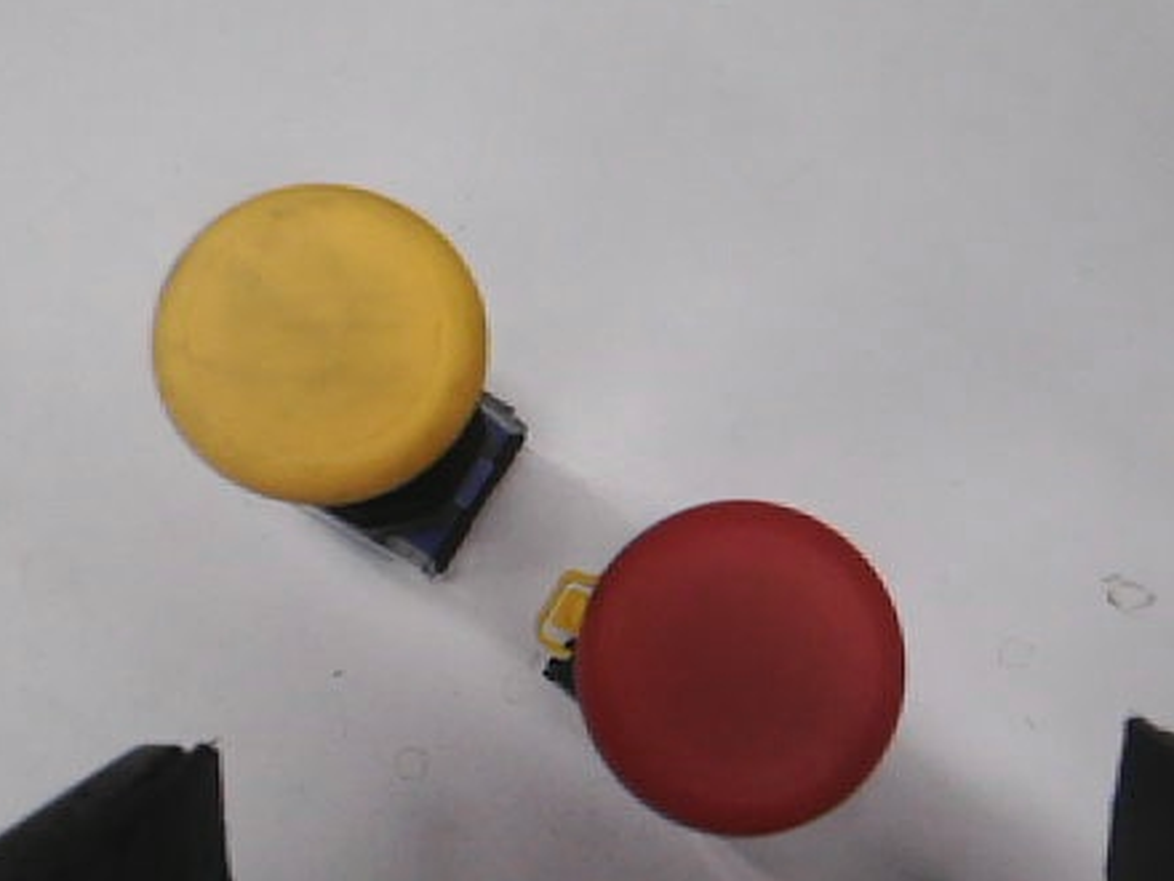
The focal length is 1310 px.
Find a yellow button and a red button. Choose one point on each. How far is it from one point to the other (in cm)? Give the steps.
Yellow button: pixel (316, 343), depth ≈ 15.1 cm
Red button: pixel (745, 660), depth ≈ 15.0 cm
Difference in the image plane ≈ 6.1 cm
Depth difference = 15.1 − 15.0 = 0.1 cm
Total distance = √(difference in the image plane² + depth difference²) = √(6.1² + 0.1²) = 6.1 cm
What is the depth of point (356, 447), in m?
0.149
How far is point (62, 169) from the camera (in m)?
0.228
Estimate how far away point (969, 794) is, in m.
0.224
